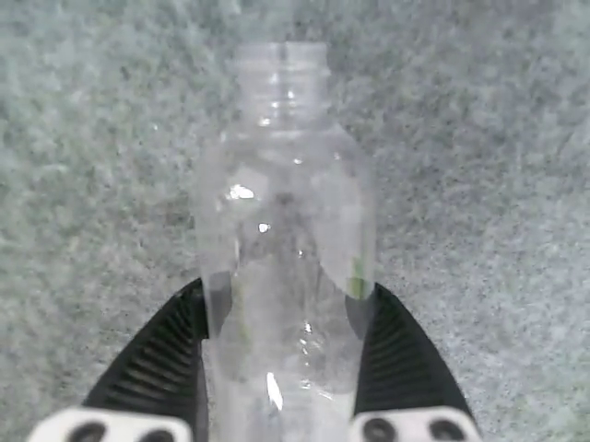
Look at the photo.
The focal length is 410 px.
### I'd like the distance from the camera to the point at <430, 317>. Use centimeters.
Maybe 14.6 centimeters.

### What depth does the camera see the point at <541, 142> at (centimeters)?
I'd estimate 13.0 centimeters.

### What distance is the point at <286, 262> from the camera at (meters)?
It's 0.125 meters away.

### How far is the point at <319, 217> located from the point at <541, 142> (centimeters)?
Estimated: 7.4 centimeters.

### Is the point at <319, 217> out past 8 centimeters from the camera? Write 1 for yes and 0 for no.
1

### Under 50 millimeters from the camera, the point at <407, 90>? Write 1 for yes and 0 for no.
0

